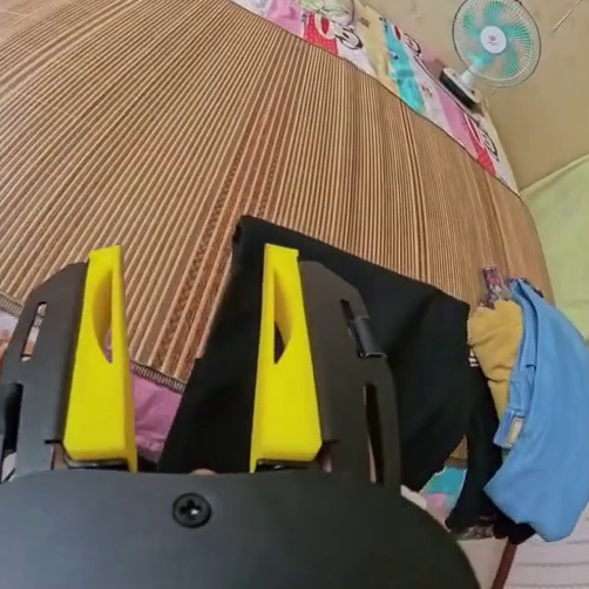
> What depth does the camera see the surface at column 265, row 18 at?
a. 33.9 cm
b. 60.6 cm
b
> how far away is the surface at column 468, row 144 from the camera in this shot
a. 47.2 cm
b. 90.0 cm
b
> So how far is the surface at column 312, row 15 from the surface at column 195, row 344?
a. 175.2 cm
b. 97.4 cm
b
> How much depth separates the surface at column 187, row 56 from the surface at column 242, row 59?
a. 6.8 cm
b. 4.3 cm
a
